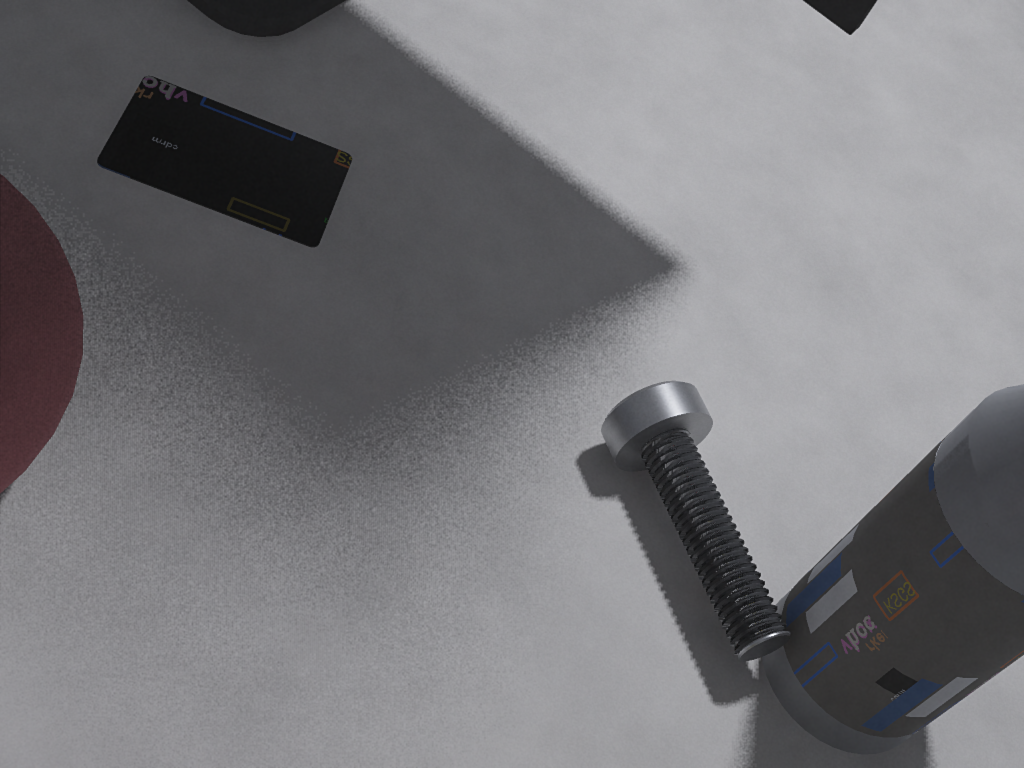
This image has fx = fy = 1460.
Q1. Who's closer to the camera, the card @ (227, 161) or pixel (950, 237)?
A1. The card @ (227, 161)

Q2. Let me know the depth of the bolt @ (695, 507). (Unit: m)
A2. 0.50 m

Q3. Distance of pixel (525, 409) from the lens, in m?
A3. 0.53 m

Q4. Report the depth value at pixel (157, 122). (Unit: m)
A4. 0.55 m

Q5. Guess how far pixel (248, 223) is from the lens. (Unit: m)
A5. 0.54 m

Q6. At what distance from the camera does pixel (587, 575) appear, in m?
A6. 0.50 m

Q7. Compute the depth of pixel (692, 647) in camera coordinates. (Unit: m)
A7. 0.50 m

